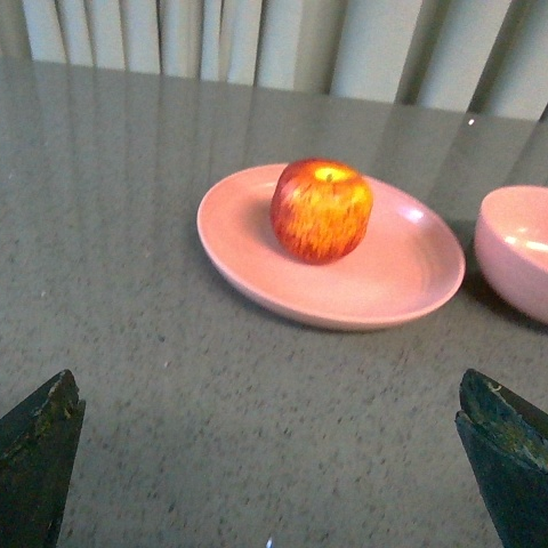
Seen from the camera, of the bowl and the apple the further one is the bowl.
The plate at (404,271) lies at a distance from the bowl at (531,227) of about 12.3 cm.
The camera depth at the plate is 33.6 cm.
In reality, the apple is 6.7 cm wide.
